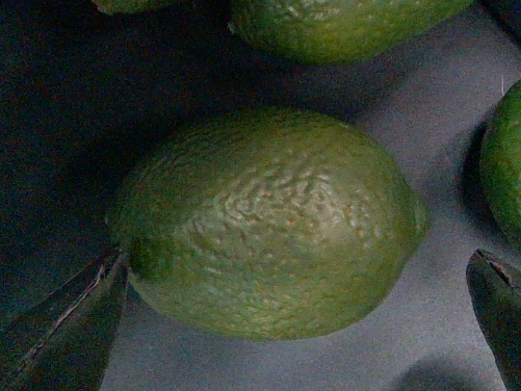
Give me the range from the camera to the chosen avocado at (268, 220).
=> Somewhere near 9.2cm.
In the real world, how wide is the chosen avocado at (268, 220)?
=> Roughly 5.9cm.
